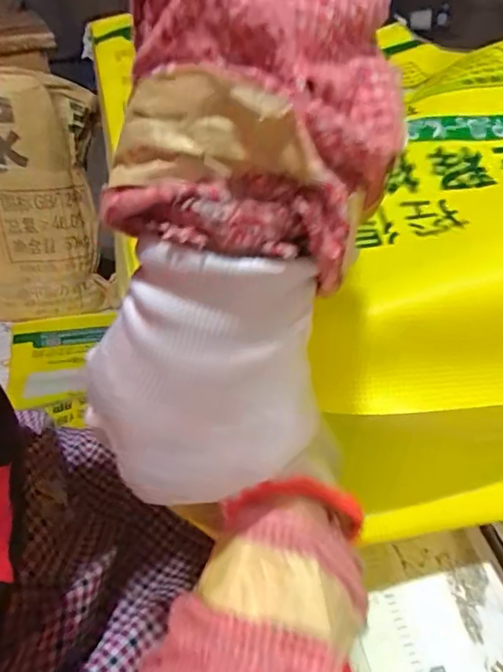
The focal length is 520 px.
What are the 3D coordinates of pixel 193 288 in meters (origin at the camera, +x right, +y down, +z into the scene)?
(-0.017, -0.013, 0.150)

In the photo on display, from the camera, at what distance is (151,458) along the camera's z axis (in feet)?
0.585

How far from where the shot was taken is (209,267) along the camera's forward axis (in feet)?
0.481

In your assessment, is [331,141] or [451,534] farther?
[451,534]

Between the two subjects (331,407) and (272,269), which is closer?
(272,269)

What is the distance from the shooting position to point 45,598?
338 mm

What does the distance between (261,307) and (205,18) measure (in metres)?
0.073

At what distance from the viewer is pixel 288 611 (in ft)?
0.623

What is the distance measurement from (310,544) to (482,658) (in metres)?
0.177

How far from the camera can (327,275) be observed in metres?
0.159

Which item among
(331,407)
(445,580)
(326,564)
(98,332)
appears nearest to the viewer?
(326,564)

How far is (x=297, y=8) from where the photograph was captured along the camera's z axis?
0.459 ft

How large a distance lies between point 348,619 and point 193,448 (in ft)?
0.354

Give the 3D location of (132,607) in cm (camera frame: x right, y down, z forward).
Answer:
(-9.8, 22.3, 41.1)

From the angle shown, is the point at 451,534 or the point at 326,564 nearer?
the point at 326,564

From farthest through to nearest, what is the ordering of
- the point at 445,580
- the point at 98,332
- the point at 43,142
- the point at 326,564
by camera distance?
the point at 98,332 > the point at 43,142 > the point at 445,580 > the point at 326,564

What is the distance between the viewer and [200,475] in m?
0.183

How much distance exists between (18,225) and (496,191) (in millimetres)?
1237

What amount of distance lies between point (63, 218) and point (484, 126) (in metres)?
1.152

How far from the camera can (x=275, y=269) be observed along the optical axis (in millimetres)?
151

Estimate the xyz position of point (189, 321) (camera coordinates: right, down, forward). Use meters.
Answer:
(-0.018, -0.004, 0.156)

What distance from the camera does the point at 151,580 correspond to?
1.423ft

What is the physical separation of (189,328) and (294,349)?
0.135ft
